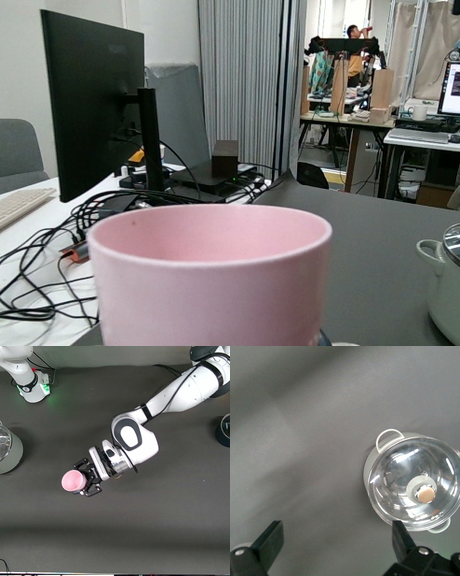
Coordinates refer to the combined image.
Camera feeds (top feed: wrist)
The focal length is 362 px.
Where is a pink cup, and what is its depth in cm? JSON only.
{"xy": [212, 309], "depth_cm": 7.6}
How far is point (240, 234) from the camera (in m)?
0.14
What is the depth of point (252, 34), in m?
2.27
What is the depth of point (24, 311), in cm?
58.8
